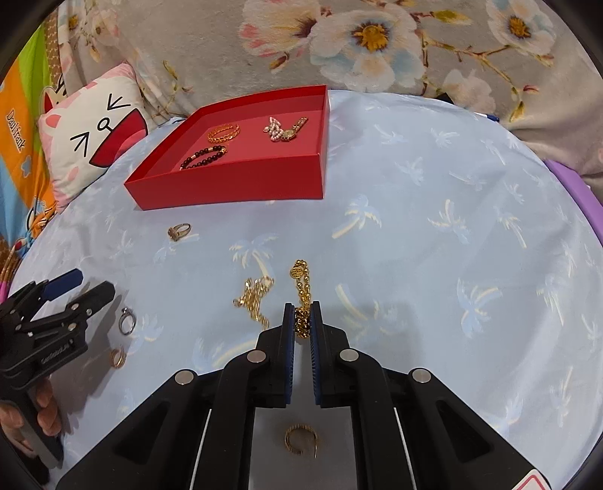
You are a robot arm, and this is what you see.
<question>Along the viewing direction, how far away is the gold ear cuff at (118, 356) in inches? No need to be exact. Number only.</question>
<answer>5</answer>
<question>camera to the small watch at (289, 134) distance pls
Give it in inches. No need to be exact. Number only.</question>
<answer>11</answer>
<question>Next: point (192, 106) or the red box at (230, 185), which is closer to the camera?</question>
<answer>red box at (230, 185)</answer>
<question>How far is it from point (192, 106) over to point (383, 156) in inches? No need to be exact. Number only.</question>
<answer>21</answer>
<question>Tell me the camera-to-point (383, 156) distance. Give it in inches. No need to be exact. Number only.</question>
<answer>10</answer>
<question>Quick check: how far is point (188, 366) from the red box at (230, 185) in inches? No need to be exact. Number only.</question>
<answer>6</answer>
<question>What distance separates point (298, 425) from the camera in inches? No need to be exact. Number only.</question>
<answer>4</answer>
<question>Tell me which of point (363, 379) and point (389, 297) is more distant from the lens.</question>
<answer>point (389, 297)</answer>
